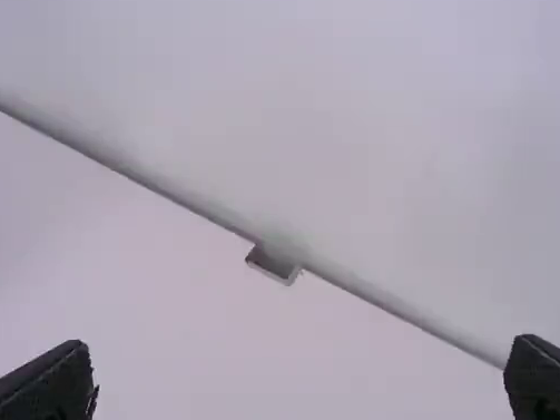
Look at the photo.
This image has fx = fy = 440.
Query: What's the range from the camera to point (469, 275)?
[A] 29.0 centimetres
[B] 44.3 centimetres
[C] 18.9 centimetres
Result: B
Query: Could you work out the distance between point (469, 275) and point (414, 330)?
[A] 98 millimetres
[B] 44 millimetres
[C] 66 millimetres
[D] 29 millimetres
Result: A
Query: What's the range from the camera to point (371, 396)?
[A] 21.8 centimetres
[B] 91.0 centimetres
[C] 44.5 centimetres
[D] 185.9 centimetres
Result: C
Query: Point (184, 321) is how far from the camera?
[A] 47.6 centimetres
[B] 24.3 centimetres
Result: A
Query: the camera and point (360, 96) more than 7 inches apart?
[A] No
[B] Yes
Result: B
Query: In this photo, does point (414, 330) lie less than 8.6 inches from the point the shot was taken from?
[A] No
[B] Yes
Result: A
